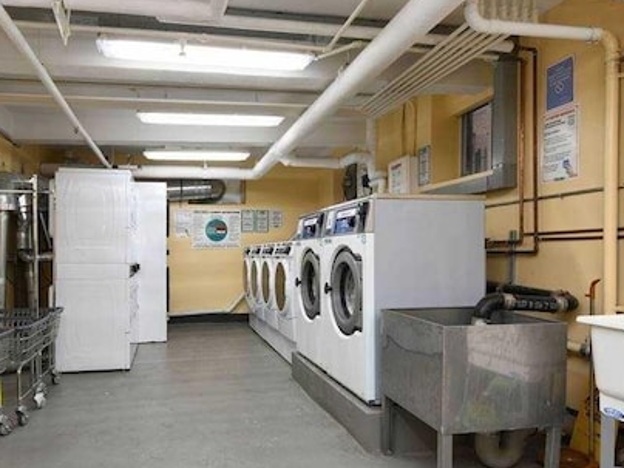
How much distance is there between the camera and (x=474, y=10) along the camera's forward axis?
239 centimetres

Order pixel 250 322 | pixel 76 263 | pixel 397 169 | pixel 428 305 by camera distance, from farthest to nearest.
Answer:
pixel 250 322
pixel 397 169
pixel 76 263
pixel 428 305

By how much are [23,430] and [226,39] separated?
2.70 meters

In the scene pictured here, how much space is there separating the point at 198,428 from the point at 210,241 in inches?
184

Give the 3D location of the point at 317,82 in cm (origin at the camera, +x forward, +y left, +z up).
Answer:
(340, -2, 112)

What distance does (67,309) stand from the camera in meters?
3.88

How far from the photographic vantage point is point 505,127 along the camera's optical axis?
3.26 m

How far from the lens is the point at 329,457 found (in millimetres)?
2445

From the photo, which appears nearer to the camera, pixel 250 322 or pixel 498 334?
pixel 498 334

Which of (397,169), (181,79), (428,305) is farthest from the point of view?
(397,169)

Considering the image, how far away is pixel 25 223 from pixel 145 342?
2.02 meters

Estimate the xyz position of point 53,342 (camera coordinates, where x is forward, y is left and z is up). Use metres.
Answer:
(3.63, 2.21, -0.92)

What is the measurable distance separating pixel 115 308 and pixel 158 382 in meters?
0.82

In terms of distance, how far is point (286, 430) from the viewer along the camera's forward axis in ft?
9.18

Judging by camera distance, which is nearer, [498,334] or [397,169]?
[498,334]

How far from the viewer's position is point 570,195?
2.91 metres

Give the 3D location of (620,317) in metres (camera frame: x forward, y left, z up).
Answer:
(1.89, -1.18, -0.33)

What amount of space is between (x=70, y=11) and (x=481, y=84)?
2.82 meters

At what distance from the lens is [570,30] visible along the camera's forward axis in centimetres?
253

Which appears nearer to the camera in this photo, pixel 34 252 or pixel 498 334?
pixel 498 334

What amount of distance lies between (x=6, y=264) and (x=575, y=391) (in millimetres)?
4779

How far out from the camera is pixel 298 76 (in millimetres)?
3313

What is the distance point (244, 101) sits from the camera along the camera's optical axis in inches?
150
